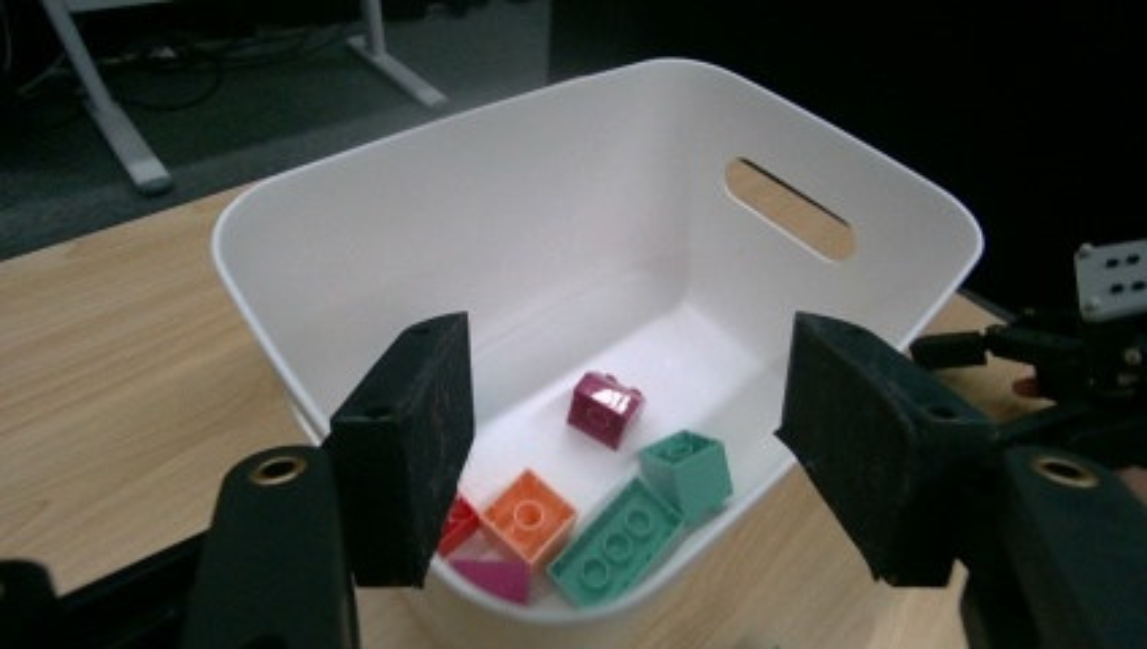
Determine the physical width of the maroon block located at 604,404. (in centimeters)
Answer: 3.3 centimeters.
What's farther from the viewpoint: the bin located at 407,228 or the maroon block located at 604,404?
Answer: The maroon block.
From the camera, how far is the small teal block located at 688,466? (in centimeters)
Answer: 27.6 centimeters.
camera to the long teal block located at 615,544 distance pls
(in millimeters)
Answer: 269 millimeters.
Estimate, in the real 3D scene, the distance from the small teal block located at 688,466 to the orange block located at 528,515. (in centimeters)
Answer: 7.7 centimeters.
